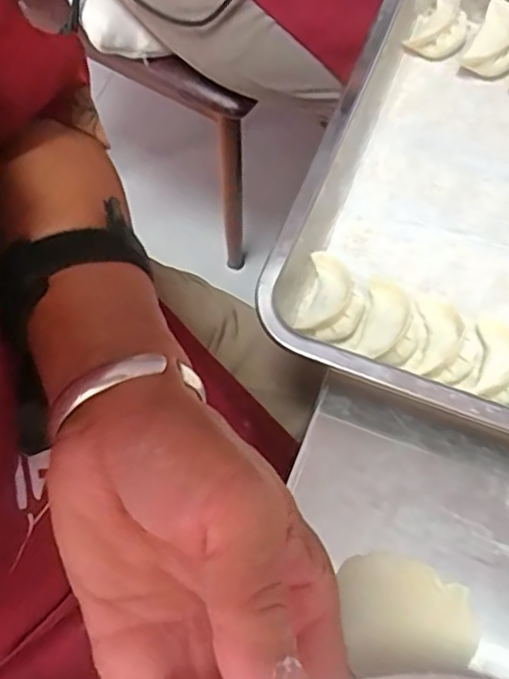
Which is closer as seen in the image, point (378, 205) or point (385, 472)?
point (385, 472)

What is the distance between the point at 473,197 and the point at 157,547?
35.5 cm

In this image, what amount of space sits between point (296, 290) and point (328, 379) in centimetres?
6.0

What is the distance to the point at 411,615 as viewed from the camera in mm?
339

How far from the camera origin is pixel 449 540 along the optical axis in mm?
355

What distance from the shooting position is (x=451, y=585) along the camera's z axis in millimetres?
344

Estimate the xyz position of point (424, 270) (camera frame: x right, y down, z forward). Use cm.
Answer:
(11.3, -4.5, 42.0)

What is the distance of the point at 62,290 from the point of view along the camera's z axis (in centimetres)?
23.7

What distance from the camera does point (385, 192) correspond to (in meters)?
0.441

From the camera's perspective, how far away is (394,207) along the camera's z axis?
436 mm

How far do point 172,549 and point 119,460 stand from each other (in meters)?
0.033

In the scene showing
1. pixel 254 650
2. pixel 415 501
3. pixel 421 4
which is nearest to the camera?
pixel 254 650

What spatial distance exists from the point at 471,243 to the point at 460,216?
0.022 m

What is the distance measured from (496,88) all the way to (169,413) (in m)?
0.416

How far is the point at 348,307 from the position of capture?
37.9 centimetres

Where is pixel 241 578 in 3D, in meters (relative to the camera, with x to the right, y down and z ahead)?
(-0.003, 0.061, 0.153)

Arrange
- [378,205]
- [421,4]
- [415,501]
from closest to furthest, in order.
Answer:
[415,501] < [378,205] < [421,4]

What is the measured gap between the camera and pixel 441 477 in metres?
0.367

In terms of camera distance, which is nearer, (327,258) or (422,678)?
(422,678)

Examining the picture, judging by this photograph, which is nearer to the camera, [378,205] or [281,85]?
[378,205]

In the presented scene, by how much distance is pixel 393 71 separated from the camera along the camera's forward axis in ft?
1.548

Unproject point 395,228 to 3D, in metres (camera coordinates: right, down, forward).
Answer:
(0.096, -0.075, 0.430)

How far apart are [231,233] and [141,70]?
30.9cm
